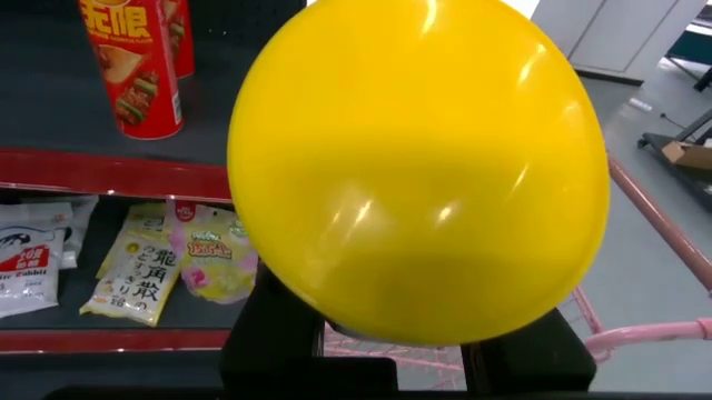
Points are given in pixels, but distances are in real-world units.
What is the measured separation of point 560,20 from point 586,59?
48.6 cm

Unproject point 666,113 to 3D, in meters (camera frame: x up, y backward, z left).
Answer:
(0.758, -3.122, -2.702)

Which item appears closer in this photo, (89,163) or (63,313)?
(89,163)

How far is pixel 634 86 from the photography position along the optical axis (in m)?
3.405

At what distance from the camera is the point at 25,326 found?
623 millimetres

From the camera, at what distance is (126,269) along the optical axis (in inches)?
27.42

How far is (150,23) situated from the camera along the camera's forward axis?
0.315 metres

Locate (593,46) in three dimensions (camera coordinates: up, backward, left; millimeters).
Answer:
(1440, -3334, -2210)

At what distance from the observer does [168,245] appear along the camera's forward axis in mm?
751

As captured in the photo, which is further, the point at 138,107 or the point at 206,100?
the point at 206,100

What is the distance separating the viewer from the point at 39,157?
0.352 meters

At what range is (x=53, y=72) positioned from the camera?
0.447 m

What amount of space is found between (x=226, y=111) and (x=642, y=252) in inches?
89.69

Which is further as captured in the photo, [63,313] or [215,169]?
[63,313]

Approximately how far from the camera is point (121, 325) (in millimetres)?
651

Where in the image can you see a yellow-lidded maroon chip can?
(417, 166)

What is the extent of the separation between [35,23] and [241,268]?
0.481 m

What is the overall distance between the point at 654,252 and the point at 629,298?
434 millimetres
